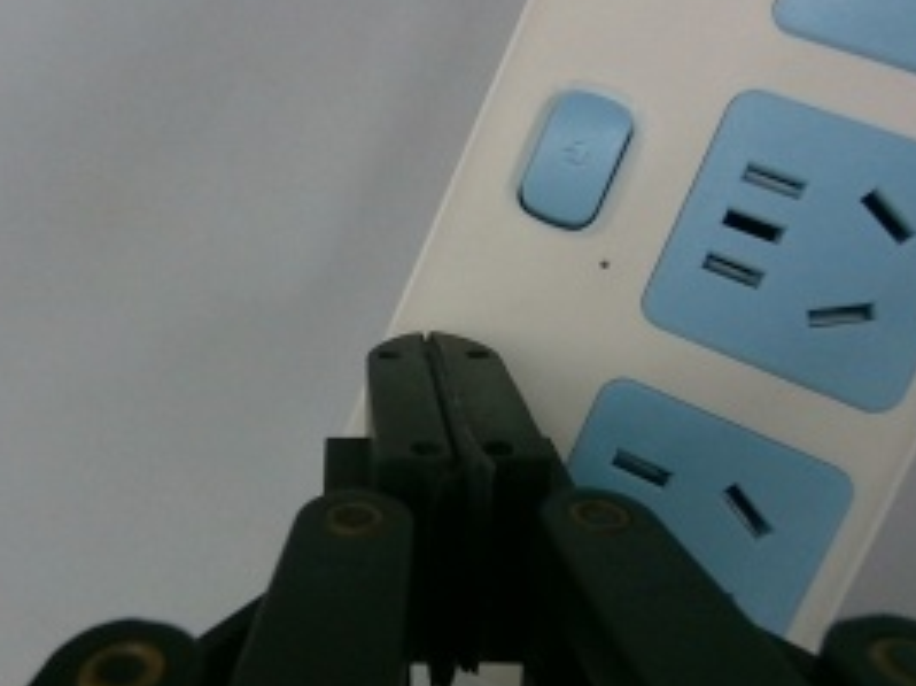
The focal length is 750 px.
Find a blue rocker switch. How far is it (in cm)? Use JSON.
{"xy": [576, 156], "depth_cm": 10.2}
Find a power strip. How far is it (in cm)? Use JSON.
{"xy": [828, 205], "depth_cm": 9.6}
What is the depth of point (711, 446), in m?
0.099
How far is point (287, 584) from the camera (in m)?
0.061
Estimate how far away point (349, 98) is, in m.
0.143
